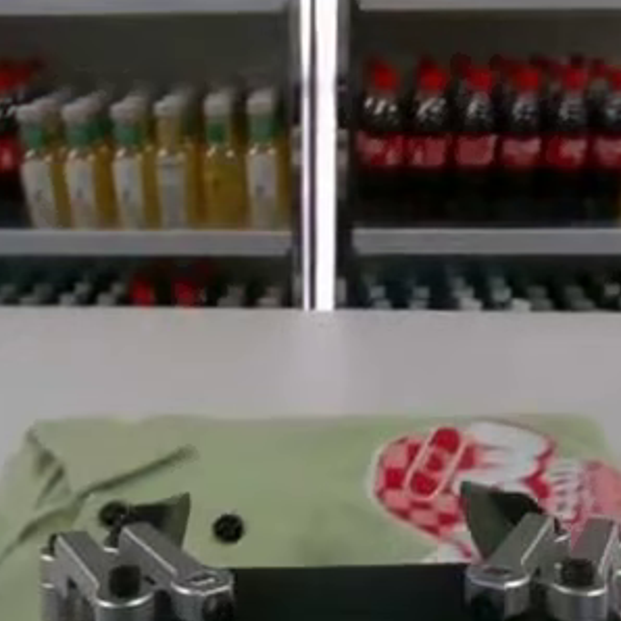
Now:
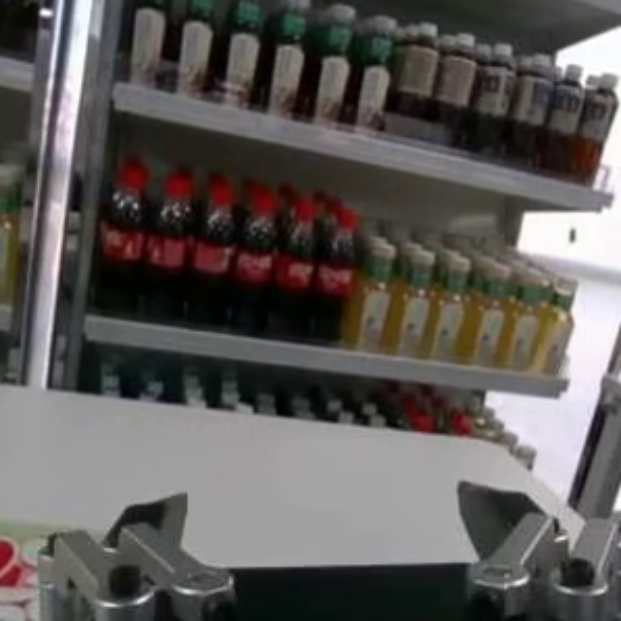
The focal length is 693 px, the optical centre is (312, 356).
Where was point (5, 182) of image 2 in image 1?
[265, 109]
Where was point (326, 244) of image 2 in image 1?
[599, 113]
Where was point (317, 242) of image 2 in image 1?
[590, 113]
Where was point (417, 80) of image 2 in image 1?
out of view
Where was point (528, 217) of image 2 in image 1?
out of view
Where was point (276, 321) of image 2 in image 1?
[548, 208]
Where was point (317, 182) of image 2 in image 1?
[570, 44]
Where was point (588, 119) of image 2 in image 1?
out of view
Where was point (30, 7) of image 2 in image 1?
out of view
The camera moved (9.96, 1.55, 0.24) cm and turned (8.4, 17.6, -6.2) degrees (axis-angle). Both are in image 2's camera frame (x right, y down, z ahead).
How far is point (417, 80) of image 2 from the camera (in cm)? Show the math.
In image 1: out of view, so can't triangulate
Estimated depth ~ 114.6 cm
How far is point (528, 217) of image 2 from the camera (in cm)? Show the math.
In image 1: out of view, so can't triangulate
Estimated depth ~ 159.9 cm
